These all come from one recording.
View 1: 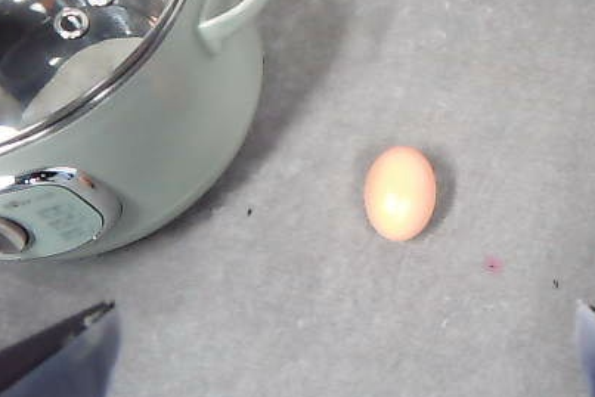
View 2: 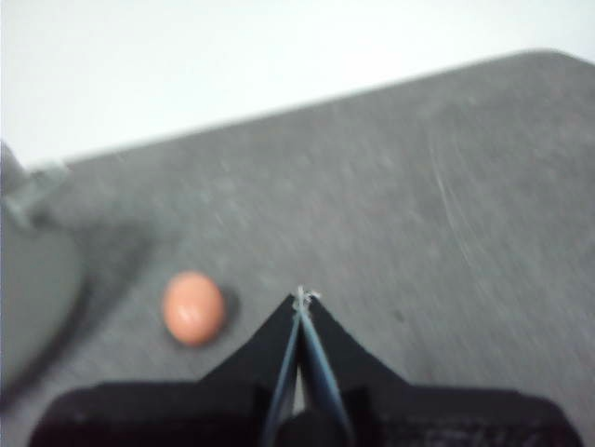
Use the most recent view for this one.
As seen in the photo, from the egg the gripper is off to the right.
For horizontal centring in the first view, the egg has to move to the left.
